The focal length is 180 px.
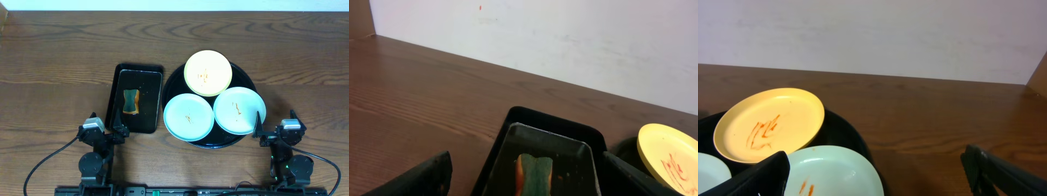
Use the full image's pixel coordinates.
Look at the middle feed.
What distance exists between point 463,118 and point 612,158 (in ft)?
1.04

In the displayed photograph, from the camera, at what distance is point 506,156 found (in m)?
0.29

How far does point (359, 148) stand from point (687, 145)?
611mm

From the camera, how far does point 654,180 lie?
6.3 centimetres

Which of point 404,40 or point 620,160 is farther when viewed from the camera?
point 404,40

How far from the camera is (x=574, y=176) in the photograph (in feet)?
0.95

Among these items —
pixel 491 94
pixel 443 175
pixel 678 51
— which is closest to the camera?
pixel 443 175

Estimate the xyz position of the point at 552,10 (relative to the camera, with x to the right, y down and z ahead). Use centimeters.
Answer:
(8.2, -25.3, 50.8)

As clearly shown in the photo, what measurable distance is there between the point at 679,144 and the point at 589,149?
0.22 meters

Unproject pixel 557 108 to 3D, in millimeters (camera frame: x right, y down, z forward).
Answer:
(85, 26, 459)

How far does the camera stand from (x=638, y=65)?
560 millimetres

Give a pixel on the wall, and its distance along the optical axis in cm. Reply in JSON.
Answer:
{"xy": [568, 44], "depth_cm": 55.1}

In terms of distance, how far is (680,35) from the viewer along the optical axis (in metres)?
0.50

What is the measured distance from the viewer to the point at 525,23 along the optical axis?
53.4cm

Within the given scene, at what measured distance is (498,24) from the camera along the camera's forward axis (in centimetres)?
54.4

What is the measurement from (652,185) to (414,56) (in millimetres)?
621

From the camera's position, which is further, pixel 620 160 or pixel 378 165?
pixel 378 165

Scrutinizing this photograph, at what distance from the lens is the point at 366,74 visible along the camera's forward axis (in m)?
0.40
